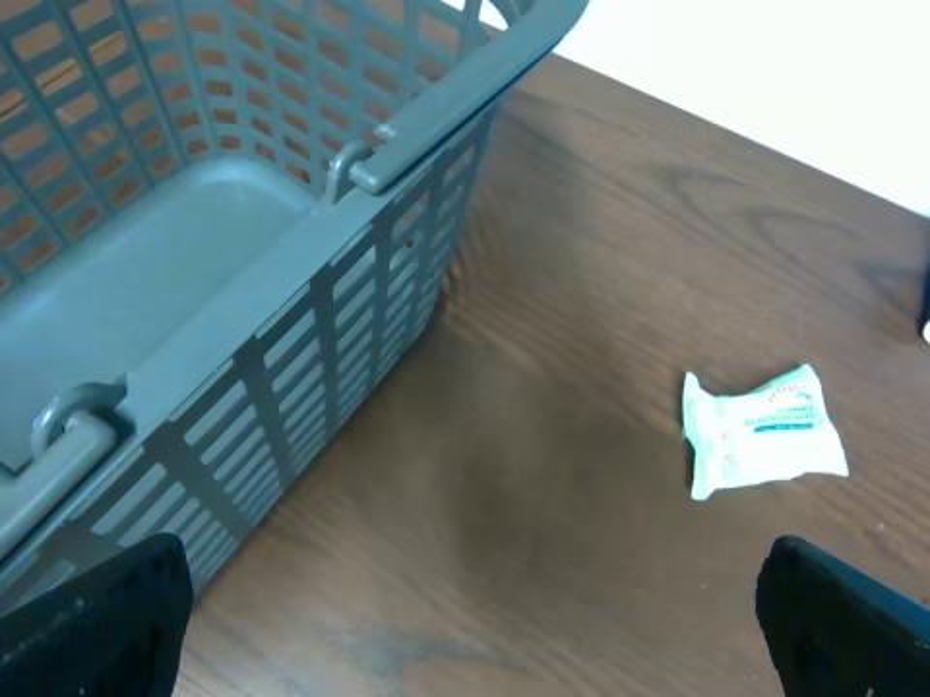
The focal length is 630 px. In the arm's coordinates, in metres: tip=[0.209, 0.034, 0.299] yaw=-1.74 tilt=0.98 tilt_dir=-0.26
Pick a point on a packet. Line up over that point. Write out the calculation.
Packet: at (764, 436)
Spot straight below the gripper: (397, 669)
Offset right in the image ≈ 0.240 m
Offset up in the image ≈ 0.144 m
Image right, in the arm's axes = (cos(yaw), sin(yaw)) = (cos(-1.74), sin(-1.74)) = (-0.168, -0.986)
Image up, in the arm's axes = (-sin(yaw), cos(yaw)) = (0.986, -0.168)
Move = offset right × image right + offset up × image up = 0.240 × (-0.168, -0.986) + 0.144 × (0.986, -0.168) = (0.102, -0.261) m
Target = tip + move = (0.209, 0.034) + (0.102, -0.261) = (0.311, -0.227) m
Distance to move = √(0.102² + (-0.261)²) = 0.280 m
Lined up to begin with (within 0.02 m)? 0.280 ≥ 0.02, so no
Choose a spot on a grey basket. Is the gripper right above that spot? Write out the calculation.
Grey basket: at (113, 273)
Spot straight below the gripper: (397, 669)
Offset right in the image ≈ -0.219 m
Offset up in the image ≈ 0.249 m
Image right, in the arm's axes = (cos(yaw), sin(yaw)) = (cos(-1.74), sin(-1.74)) = (-0.168, -0.986)
Image up, in the arm's axes = (-sin(yaw), cos(yaw)) = (0.986, -0.168)
Move = offset right × image right + offset up × image up = -0.219 × (-0.168, -0.986) + 0.249 × (0.986, -0.168) = (0.282, 0.174) m
Target = tip + move = (0.209, 0.034) + (0.282, 0.174) = (0.491, 0.208) m
Distance to move = √(0.282² + 0.174²) = 0.331 m
Lined up (within 0.02 m)? 0.331 ≥ 0.02, so no
